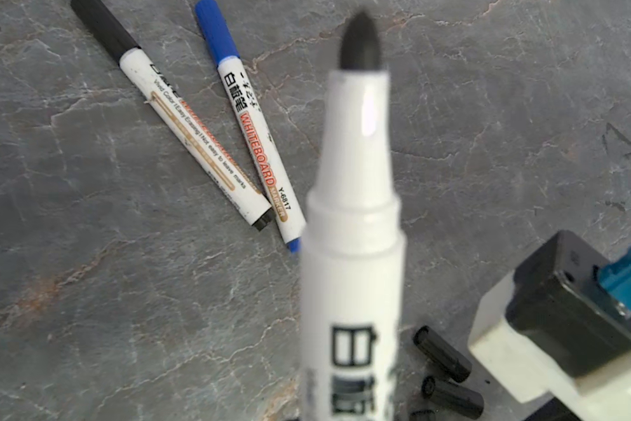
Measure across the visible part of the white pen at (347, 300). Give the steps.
True size ≈ 1.3 cm
Opposite edges: (300, 298), (401, 304)
Size in the image = √((401 - 300)² + (304 - 298)²) = 101 px
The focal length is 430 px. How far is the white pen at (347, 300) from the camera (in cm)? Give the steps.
Distance from the camera = focal length · true size / size in the image = 430 · 1.3 / 101 = 5.5 cm
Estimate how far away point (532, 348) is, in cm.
13.8
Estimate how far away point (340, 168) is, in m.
0.051
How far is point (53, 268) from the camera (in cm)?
18.3
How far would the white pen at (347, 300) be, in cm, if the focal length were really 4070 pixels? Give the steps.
Distance from the camera = focal length · true size / size in the image = 4070 · 1.3 / 101 = 52.4 cm
